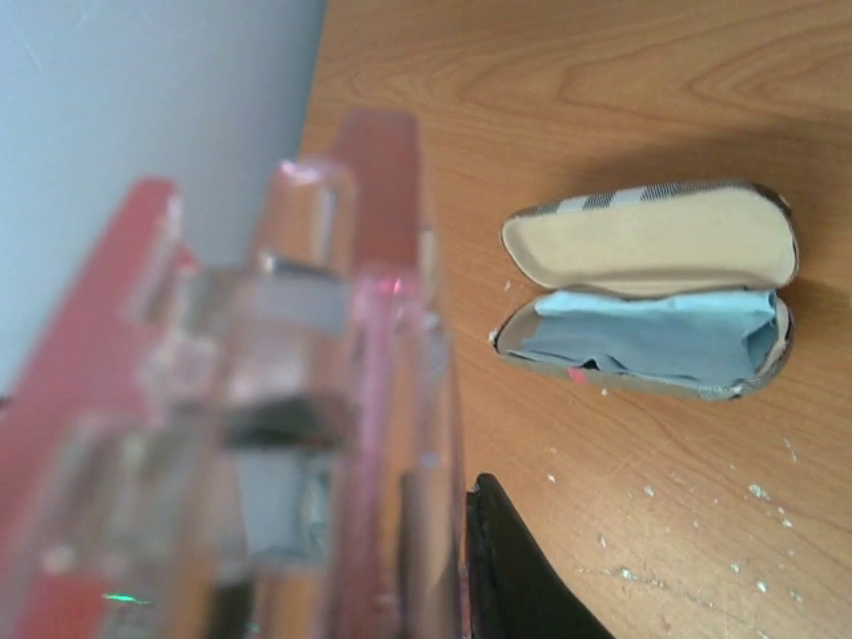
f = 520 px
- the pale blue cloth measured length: 0.134 m
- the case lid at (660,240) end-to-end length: 0.158 m
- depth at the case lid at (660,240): 0.274 m
